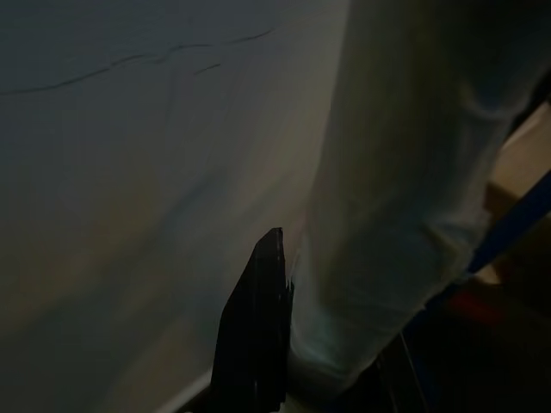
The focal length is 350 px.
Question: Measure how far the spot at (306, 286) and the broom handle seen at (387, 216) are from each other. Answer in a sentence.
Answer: As the crow flies, the spot at (306, 286) to the broom handle seen at (387, 216) is 0.8 inches.

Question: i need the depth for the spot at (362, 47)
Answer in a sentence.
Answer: Looking through the camera, the spot at (362, 47) is about 2.1 inches away.

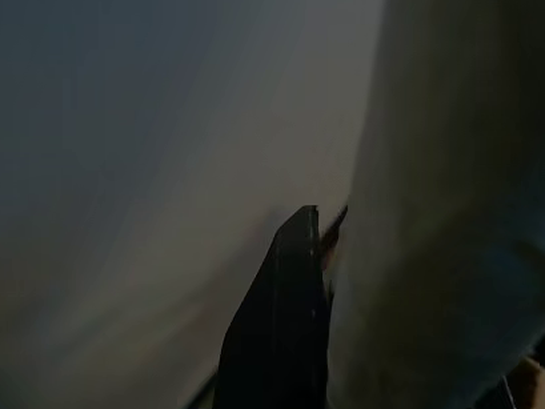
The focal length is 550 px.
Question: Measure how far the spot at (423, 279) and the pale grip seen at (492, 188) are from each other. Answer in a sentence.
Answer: As the crow flies, the spot at (423, 279) to the pale grip seen at (492, 188) is 0.5 inches.

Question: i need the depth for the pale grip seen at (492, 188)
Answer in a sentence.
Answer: Looking through the camera, the pale grip seen at (492, 188) is about 1.7 inches away.

